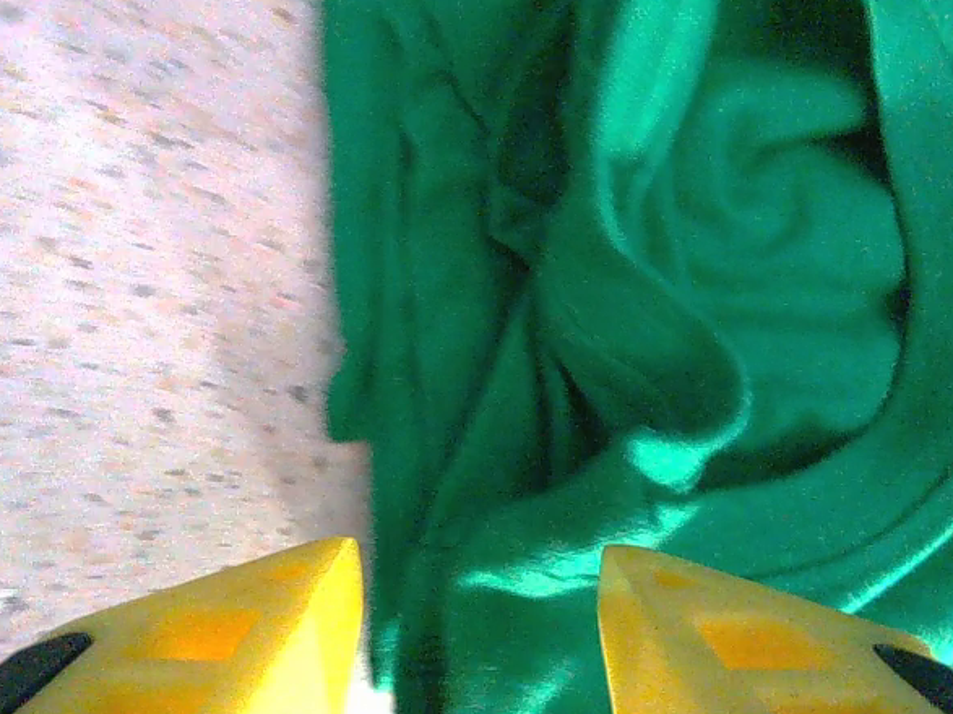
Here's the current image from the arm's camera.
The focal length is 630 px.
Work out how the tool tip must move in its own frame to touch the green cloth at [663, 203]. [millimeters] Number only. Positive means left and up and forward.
-43, +34, +84
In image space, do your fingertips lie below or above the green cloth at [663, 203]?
below
